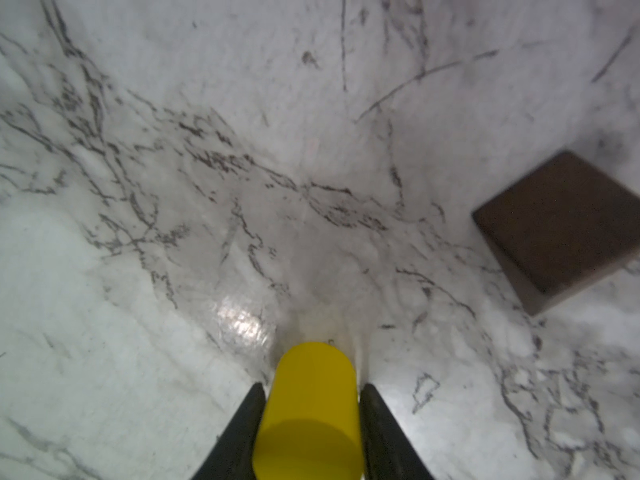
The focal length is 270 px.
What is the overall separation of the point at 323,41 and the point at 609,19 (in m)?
0.071

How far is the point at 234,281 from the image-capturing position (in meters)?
0.092

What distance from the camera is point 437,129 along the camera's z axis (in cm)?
7.8

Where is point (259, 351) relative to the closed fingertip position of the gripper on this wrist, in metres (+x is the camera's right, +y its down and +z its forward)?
(-0.018, -0.014, 0.005)

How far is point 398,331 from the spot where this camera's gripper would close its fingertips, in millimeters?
39

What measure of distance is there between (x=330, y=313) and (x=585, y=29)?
3.93 inches

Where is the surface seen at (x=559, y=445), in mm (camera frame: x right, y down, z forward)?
(88, 71, 100)

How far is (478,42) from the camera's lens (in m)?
0.073

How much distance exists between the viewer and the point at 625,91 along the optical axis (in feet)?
0.243

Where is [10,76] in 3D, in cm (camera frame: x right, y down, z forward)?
(-9.6, -4.7, 8.1)

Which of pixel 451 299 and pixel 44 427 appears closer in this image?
pixel 451 299

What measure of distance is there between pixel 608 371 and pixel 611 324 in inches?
0.65

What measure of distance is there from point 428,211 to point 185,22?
8.7 cm

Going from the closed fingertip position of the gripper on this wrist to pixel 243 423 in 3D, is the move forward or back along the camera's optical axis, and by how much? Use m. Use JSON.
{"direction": "back", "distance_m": 0.021}

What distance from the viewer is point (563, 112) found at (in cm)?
7.6

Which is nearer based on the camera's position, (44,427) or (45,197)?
(45,197)

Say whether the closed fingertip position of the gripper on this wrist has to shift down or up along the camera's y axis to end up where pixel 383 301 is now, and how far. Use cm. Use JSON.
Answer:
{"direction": "up", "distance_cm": 3.4}

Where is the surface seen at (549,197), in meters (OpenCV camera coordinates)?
(0.061, -0.011, 0.075)

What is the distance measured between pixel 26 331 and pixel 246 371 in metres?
0.090

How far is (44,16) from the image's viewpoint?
0.077 metres

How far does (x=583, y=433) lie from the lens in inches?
3.87

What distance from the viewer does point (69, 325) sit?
100 mm

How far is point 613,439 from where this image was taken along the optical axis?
0.098m

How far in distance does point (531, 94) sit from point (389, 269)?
59 millimetres

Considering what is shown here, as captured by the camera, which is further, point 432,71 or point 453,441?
point 453,441
